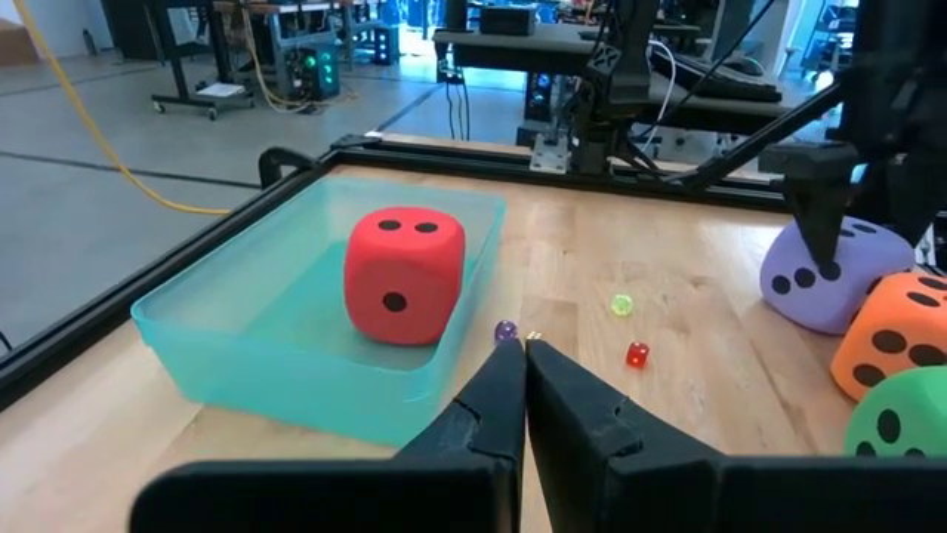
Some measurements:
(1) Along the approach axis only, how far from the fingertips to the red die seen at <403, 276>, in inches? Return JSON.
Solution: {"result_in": 7.8}
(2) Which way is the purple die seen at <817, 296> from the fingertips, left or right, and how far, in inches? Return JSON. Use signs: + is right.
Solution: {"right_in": 10.5}
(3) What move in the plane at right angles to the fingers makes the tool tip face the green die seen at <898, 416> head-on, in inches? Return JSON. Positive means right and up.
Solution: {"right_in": 8.1, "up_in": -3.8}
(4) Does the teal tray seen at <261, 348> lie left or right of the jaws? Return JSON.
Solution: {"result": "left"}
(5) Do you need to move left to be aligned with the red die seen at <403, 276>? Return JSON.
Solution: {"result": true}
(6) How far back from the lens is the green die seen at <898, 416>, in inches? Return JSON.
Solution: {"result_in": 9.6}
